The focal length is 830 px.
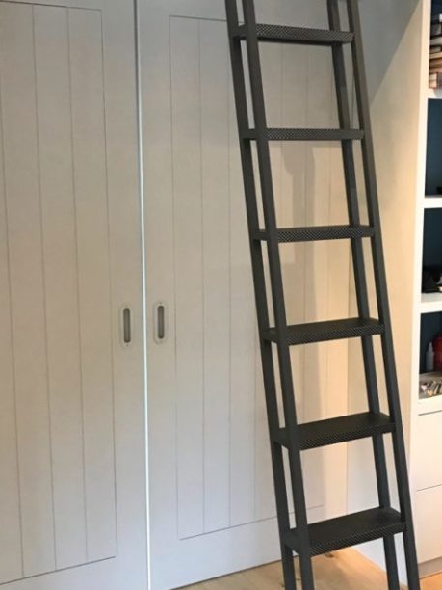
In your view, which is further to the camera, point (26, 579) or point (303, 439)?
point (26, 579)

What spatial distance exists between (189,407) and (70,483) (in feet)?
1.49

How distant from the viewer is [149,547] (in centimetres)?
279

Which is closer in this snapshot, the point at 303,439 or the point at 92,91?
the point at 303,439

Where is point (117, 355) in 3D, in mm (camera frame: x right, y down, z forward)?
(-330, 191, 2646)

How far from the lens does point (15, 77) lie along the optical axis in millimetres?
2409

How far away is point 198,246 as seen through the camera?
273 cm

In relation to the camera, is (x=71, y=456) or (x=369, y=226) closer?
(x=369, y=226)

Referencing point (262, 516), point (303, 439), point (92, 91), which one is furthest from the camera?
point (262, 516)

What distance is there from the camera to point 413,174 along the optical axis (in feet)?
8.73

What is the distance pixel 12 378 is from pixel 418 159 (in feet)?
4.75

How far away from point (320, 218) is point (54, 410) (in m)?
1.11

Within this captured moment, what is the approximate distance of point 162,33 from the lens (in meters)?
2.58

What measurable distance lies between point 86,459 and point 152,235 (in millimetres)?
740

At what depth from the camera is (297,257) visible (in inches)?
114

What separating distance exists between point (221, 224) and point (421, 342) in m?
0.99

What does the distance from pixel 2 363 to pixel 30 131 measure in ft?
2.27

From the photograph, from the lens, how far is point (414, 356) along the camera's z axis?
108 inches

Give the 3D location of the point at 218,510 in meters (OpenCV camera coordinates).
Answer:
(-0.01, 0.75, 2.89)

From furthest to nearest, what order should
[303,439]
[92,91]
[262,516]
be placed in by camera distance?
[262,516], [92,91], [303,439]

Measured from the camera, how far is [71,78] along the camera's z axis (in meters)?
2.48

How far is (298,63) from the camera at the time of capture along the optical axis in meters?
2.80

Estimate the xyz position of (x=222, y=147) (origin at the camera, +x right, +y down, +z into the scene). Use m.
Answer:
(0.01, -0.49, 2.72)
